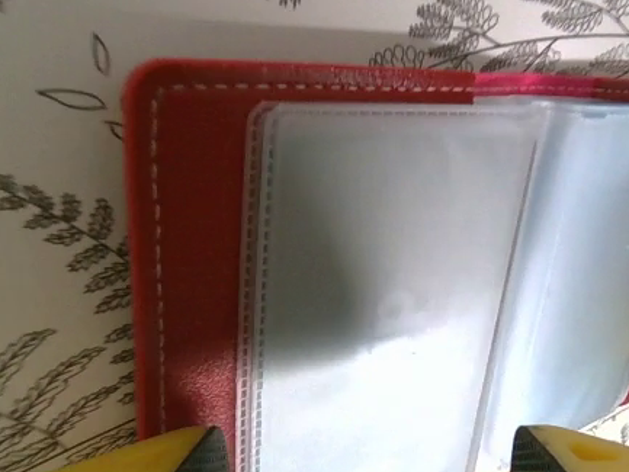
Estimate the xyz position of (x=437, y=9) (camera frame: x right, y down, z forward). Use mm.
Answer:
(22, -40, 99)

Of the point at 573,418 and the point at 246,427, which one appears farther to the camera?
the point at 573,418

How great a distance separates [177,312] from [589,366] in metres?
0.120

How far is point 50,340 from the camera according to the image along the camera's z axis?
0.087 metres

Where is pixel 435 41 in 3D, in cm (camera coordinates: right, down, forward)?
(2.2, -3.5, 10.1)

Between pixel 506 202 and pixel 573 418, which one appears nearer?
pixel 506 202

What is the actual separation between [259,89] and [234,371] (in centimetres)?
4.7

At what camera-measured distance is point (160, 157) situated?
81mm

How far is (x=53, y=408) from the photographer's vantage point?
0.090m

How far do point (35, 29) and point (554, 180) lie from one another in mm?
97

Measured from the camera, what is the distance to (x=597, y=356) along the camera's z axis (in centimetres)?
15.3

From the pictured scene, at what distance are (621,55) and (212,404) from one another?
4.61 inches

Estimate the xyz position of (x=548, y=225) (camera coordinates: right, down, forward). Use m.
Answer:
(0.052, -0.002, 0.121)

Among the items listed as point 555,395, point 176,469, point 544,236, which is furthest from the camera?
point 555,395

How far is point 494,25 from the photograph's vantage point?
10.6cm

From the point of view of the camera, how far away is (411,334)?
11.2 centimetres

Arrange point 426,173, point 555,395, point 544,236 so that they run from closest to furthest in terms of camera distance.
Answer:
point 426,173 < point 544,236 < point 555,395

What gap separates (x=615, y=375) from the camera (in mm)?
161

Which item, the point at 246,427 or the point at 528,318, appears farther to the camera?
the point at 528,318

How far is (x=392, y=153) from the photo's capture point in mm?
94

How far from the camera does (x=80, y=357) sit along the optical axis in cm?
9.0

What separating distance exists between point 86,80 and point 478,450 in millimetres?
123

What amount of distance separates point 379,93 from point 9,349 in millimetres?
67
